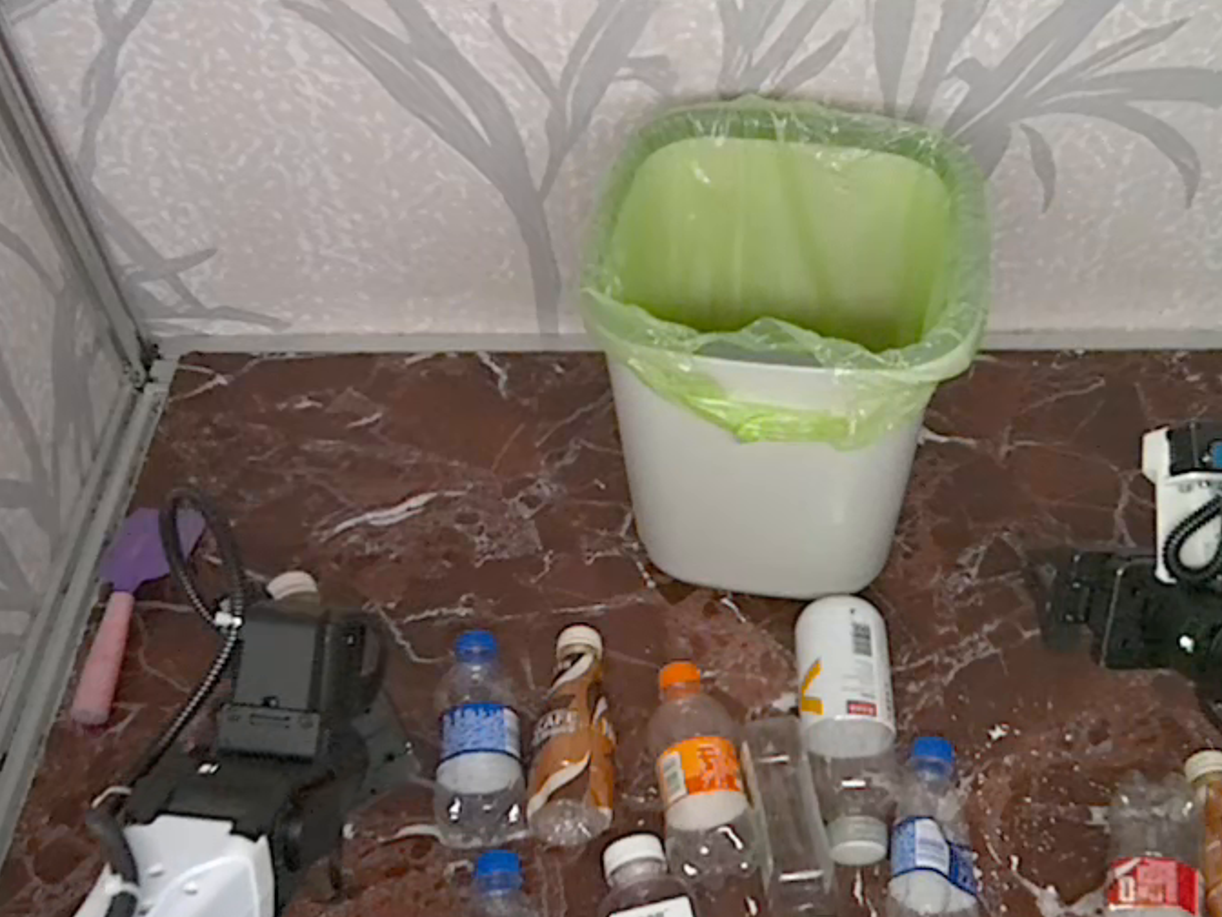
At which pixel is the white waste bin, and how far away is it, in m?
(719, 503), 0.975 m
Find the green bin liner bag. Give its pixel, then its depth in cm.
(802, 273), 106.3 cm
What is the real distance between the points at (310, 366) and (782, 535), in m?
0.507
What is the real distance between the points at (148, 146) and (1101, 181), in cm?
81.2
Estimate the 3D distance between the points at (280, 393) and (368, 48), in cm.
33.2
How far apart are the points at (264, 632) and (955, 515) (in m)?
0.623
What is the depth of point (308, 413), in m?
1.197
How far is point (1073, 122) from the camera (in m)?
1.119
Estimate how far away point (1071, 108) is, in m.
1.105
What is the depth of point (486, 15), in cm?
103.1
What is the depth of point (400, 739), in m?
0.795
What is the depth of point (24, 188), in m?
1.097
